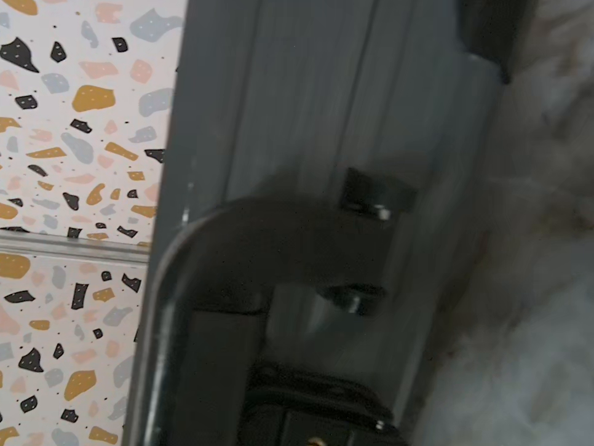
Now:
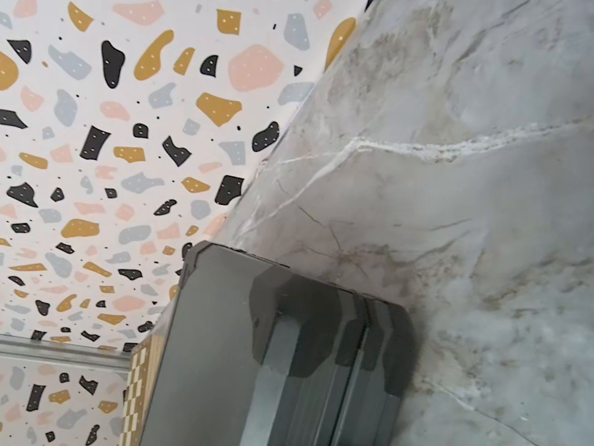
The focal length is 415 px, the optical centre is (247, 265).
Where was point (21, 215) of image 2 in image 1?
[23, 84]
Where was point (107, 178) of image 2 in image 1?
[112, 22]
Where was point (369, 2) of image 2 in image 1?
out of view
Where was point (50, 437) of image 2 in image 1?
[97, 333]
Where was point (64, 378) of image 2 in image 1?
[106, 276]
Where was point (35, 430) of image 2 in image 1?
[83, 327]
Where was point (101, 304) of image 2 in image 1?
[133, 194]
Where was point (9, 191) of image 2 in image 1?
[2, 52]
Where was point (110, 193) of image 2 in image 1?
[120, 44]
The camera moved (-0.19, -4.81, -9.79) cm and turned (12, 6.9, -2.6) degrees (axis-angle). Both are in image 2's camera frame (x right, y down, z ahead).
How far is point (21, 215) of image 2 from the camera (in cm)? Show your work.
In image 1: (23, 84)
Lens distortion: small, but non-square pixels can throw off triangulation
Depth ≈ 62.3 cm
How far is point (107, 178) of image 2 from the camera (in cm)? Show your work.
In image 1: (112, 22)
Lens distortion: small, but non-square pixels can throw off triangulation
Depth ≈ 58.7 cm
